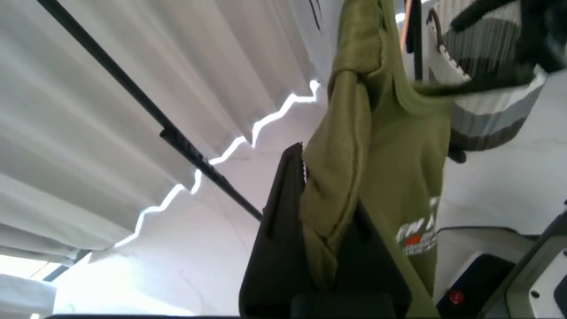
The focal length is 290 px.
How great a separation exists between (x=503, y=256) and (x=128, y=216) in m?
1.573

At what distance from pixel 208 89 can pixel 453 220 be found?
1140mm

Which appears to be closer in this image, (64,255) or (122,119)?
(122,119)

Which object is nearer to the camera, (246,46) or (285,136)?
(246,46)

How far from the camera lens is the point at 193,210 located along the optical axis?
1479mm

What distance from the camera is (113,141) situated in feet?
4.115

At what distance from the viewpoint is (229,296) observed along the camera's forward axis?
3.788 ft

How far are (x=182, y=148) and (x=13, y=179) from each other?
35.53 inches

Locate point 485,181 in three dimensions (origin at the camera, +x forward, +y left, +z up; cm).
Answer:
(104.7, -75.1, -7.8)

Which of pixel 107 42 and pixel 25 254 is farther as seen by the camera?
pixel 25 254

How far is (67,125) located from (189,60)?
1.778 ft

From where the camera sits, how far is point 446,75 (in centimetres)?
83.5

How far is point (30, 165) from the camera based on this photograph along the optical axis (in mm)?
1123

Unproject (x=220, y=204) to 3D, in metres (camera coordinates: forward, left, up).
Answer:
(1.444, 0.306, -0.221)

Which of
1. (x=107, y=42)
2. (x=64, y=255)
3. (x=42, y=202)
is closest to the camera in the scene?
(x=107, y=42)

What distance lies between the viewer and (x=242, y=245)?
4.166ft

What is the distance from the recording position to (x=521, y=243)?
0.687 m

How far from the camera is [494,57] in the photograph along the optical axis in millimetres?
1151

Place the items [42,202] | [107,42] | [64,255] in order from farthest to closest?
[64,255], [42,202], [107,42]

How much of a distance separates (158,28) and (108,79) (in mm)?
276

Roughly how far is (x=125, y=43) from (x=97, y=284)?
45.97 inches

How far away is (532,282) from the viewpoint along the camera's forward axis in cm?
31.5

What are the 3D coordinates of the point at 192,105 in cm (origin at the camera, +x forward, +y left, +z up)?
(137.0, 42.2, 25.8)
